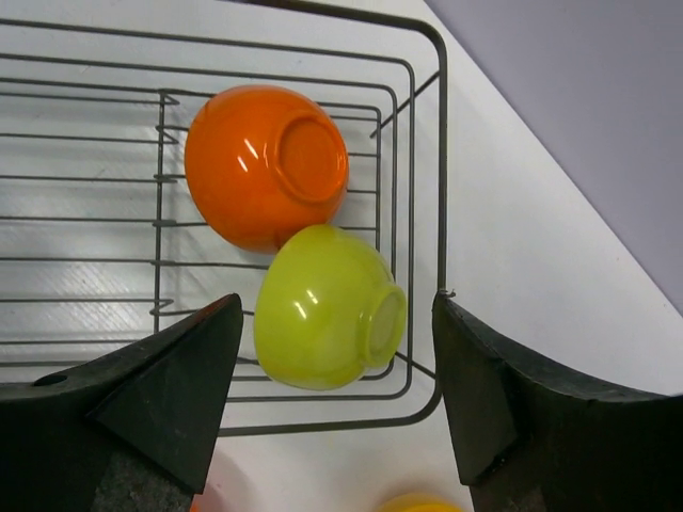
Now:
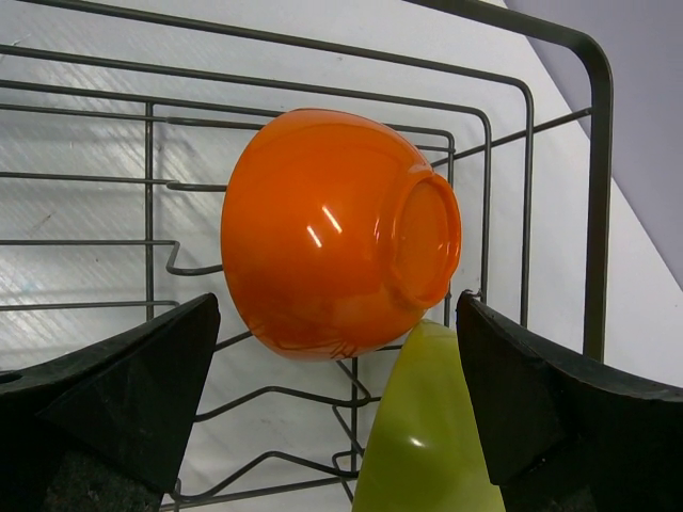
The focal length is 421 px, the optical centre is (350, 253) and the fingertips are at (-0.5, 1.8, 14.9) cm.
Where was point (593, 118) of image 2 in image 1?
[441, 78]
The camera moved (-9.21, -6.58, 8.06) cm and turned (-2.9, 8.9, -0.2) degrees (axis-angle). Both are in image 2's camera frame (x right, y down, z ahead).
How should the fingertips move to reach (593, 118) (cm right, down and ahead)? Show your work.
In image 1: (441, 78)
Lens distortion: small
Corrected for the turn = (441, 78) rotated by (2.9, -8.9, 0.2) degrees = (376, 57)
Parallax in x = 376 - 593 = -217 px
Pixels from centre = 376 - 350 = 26 px
Depth = (focal length · move right - pixels from centre · move ahead) / parallax = (421 · (-9.21) - 26 · 8.06) / (-217) = (-3877.41 - 209.56) / (-217) = -4086.97 / (-217) = 18.8 cm
Right of the camera ≈ 11.0 cm
Down from the camera ≈ -6.1 cm
Offset = (right, down, depth) - fingertips = (11.0, -6.1, 18.8) - (-0.5, 1.8, 14.9) = (11.5, -7.9, 3.9) cm
Between the fingers? no
